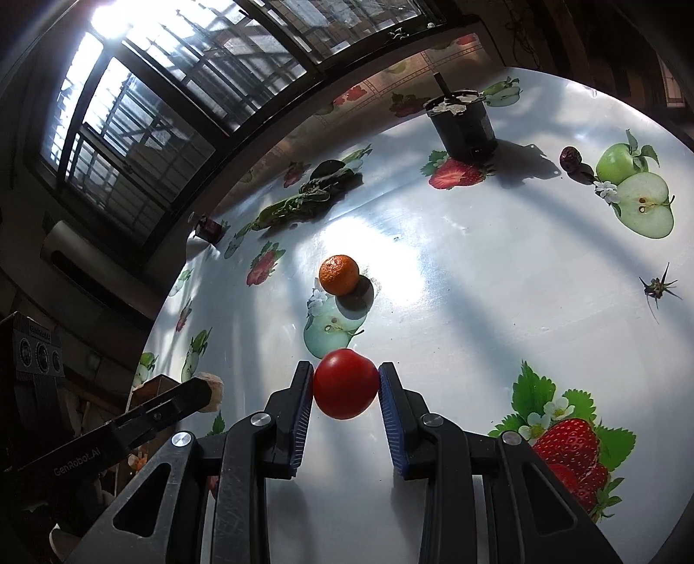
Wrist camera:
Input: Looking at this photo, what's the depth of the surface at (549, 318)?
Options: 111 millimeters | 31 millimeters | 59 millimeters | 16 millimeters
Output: 111 millimeters
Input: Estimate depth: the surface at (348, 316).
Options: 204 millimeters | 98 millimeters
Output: 204 millimeters
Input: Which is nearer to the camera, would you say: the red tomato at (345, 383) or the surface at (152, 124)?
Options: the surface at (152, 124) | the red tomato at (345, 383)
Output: the red tomato at (345, 383)
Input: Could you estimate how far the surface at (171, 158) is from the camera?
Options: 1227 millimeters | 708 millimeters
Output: 1227 millimeters
